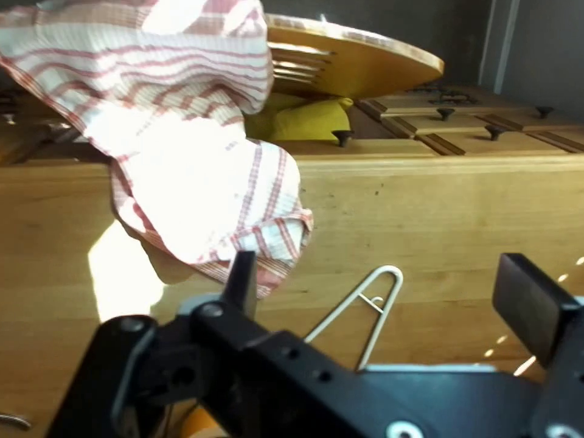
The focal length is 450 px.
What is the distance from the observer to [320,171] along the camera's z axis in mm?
511

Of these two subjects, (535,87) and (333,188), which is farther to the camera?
(535,87)

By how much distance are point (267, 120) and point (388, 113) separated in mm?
239

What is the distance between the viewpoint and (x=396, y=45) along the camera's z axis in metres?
0.44

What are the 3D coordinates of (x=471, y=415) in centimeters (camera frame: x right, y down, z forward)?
(3.3, 3.7, 8.3)

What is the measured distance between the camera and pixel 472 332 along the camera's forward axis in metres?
0.62

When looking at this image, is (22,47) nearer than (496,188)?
Yes

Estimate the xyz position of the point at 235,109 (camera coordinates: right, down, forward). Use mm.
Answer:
(-68, -131, 536)

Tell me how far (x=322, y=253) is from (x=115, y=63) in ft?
1.00

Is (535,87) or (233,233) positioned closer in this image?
(233,233)

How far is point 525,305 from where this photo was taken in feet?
0.46

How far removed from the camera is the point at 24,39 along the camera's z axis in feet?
1.32

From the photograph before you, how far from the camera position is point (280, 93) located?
0.79m

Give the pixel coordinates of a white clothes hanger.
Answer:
[344, 304]

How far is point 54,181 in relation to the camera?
47.8cm

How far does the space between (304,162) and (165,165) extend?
156 millimetres

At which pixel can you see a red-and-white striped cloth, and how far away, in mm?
(188, 163), 488 mm

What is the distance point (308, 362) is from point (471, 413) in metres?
0.03

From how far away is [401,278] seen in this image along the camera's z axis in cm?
57.0
